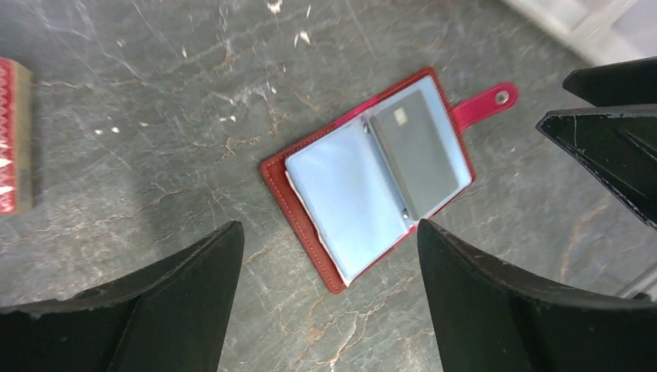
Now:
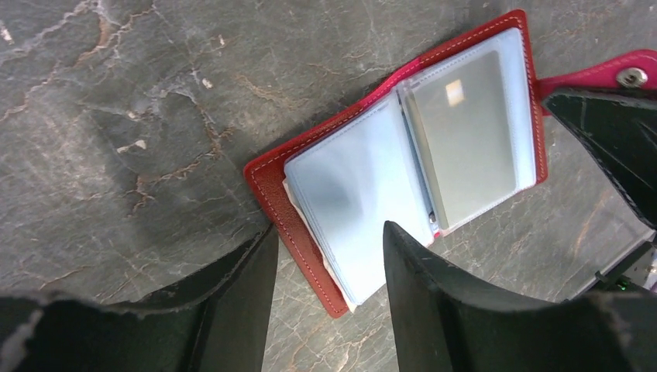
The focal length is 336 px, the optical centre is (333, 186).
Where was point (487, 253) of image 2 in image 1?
hidden
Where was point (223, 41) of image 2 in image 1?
[285, 69]
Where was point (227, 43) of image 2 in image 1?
[287, 70]
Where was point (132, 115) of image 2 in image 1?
[231, 101]
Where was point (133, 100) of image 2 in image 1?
[234, 93]
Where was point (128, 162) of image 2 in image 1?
[225, 128]
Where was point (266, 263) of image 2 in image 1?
on the gripper
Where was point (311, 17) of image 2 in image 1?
[334, 62]
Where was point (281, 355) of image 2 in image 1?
[302, 305]
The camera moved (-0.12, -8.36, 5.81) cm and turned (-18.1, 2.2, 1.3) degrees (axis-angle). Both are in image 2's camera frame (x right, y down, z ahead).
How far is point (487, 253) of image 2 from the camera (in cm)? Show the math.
Match in image 1: hidden, so can't triangulate
Depth by eye ≈ 24.7 cm
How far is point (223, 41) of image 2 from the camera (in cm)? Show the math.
Match in image 1: (285, 69)
Lens distortion: small
With the camera's turn undone = (285, 69) rotated by (18.1, -2.2, -1.3) degrees = (257, -70)
Shift in y = -70 - 41 = -111 px
Pixels from centre = -70 - 186 = -256 px
Depth = (focal length * move down - pixels from centre * move ahead) / shift = (336 * (-8.36) - (-256) * 5.81) / (-111) = (-2808.96 - (-1487.36)) / (-111) = -1321.6 / (-111) = 11.9 cm
